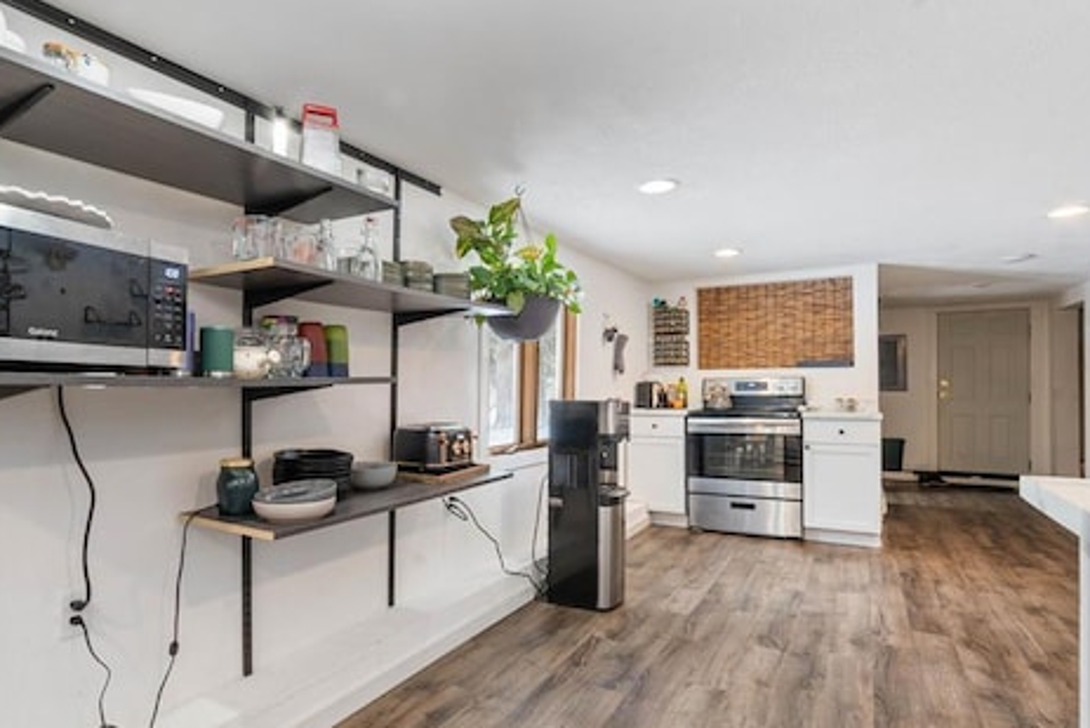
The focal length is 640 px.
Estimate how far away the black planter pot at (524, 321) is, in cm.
290.0
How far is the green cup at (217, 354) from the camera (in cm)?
167.2
